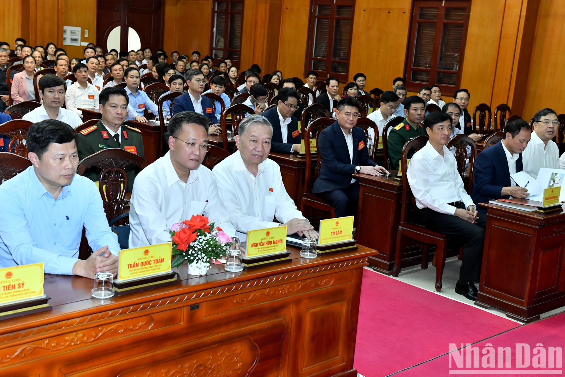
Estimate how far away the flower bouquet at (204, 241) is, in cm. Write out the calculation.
Edges: (171, 240), (231, 240)
True size ≈ 18.5 cm
Size in the image = 231 - 171 = 60 px
Focal length ≈ 540 px
Distance from the camera = focal length × true size / size in the image = 540 × 18.5 / 60 = 166.5 cm
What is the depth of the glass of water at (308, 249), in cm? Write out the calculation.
Edges: (308, 238), (308, 258)
True size ≈ 7.5 cm
Size in the image = 258 - 238 = 20 px
Distance from the camera = focal length × true size / size in the image = 540 × 7.5 / 20 = 202.5 cm
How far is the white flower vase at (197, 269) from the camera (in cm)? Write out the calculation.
Edges: (188, 268), (209, 268)
True size ≈ 6.5 cm
Size in the image = 209 - 188 = 21 px
Distance from the camera = focal length × true size / size in the image = 540 × 6.5 / 21 = 167.1 cm
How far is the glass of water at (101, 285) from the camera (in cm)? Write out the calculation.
Edges: (103, 271), (103, 298)
True size ≈ 7.3 cm
Size in the image = 298 - 271 = 27 px
Distance from the camera = focal length × true size / size in the image = 540 × 7.3 / 27 = 146.0 cm
